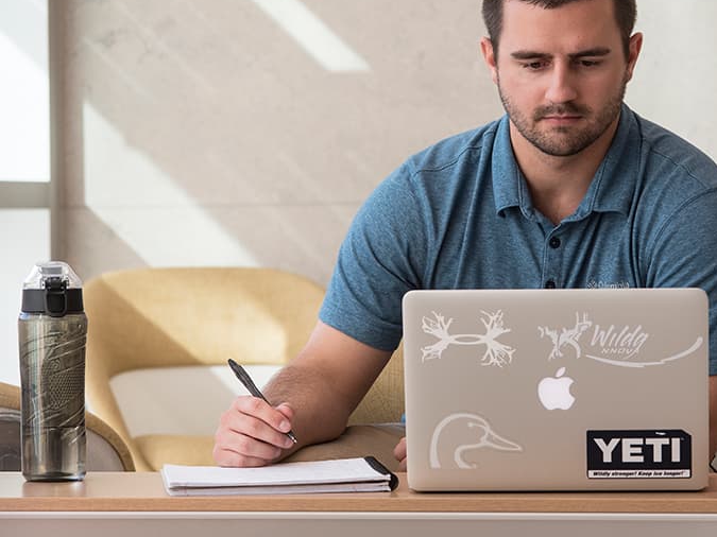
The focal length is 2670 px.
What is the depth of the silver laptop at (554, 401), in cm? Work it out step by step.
Opposite edges: (404, 392), (708, 388)
True size: about 32.3 cm
Apparent size = sqrt((708 - 404)^2 + (392 - 388)^2) = 304 px
Distance = focal length * true size / apparent size = 2670 * 32.3 / 304 = 283.7 cm
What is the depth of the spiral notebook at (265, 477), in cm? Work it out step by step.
Opposite edges: (162, 478), (395, 474)
True size: about 25.2 cm
Apparent size = sqrt((395 - 162)^2 + (478 - 474)^2) = 233 px
Distance = focal length * true size / apparent size = 2670 * 25.2 / 233 = 288.8 cm
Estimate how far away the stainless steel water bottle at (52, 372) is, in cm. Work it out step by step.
Opposite edges: (52, 262), (52, 481)
True size: about 24.6 cm
Apparent size = 481 - 262 = 219 px
Distance = focal length * true size / apparent size = 2670 * 24.6 / 219 = 299.9 cm
